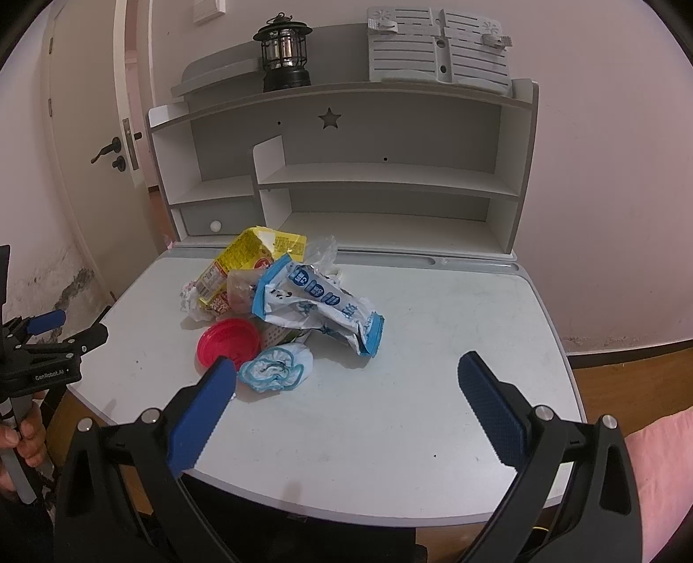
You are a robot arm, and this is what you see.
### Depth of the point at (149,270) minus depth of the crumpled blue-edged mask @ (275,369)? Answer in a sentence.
Measured from the camera, the point at (149,270) sits behind the crumpled blue-edged mask @ (275,369) by 21.4 cm.

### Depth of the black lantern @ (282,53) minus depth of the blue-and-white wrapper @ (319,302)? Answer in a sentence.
Measured from the camera, the black lantern @ (282,53) sits behind the blue-and-white wrapper @ (319,302) by 6.2 cm.

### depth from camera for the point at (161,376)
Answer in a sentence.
The point at (161,376) sits 28.3 cm from the camera.

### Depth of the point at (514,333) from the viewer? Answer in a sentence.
Relative to the camera, the point at (514,333) sits at a depth of 31.6 cm.

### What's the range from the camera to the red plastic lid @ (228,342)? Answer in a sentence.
The depth at the red plastic lid @ (228,342) is 32.6 cm.

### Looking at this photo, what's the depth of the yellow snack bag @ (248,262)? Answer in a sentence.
In this image, the depth of the yellow snack bag @ (248,262) is roughly 31.0 cm.

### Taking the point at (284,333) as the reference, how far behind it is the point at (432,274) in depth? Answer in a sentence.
The point at (432,274) is farther from the camera than the point at (284,333) by 12.3 cm.

